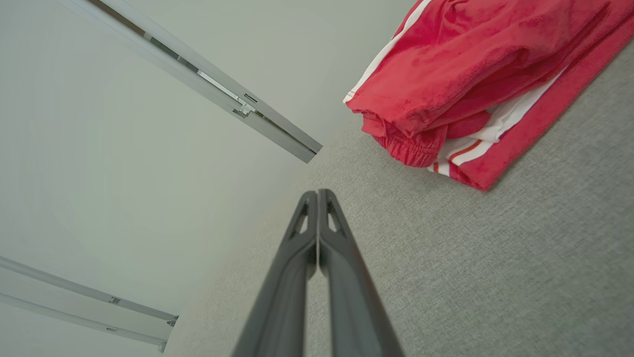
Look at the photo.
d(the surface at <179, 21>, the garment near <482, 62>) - 65.5 cm
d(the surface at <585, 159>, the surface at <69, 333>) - 146.6 cm
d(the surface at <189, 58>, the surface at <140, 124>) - 23.5 cm
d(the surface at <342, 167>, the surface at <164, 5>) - 56.1 cm
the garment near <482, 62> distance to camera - 16.5 cm
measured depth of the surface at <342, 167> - 35.6 cm
